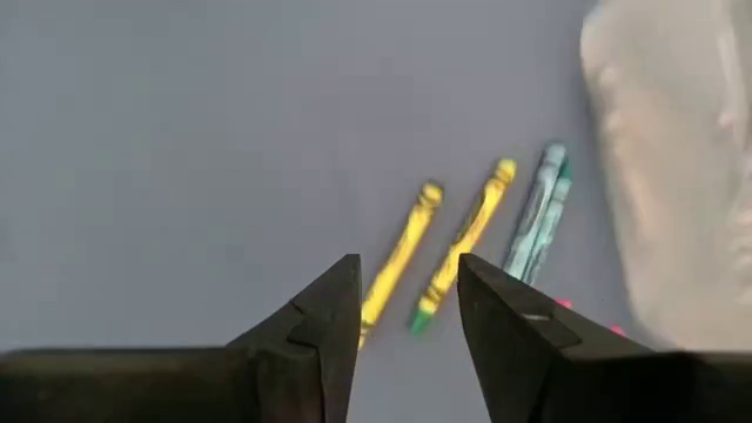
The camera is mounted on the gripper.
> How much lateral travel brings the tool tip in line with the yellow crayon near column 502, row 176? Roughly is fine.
right 0.05 metres
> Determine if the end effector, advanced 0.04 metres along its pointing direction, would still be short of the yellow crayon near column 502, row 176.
yes
